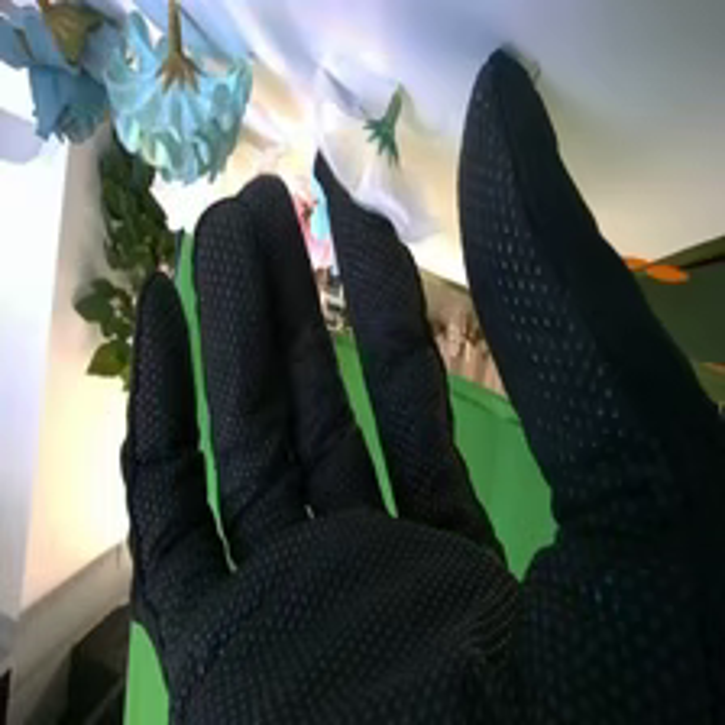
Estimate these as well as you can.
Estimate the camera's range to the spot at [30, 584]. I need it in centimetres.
249.2
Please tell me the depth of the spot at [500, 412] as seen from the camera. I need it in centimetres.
90.0
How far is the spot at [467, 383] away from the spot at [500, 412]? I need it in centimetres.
8.9
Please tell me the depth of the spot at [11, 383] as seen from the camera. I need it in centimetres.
235.6
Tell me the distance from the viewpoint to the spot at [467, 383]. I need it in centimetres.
90.5
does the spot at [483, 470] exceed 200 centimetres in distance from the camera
no
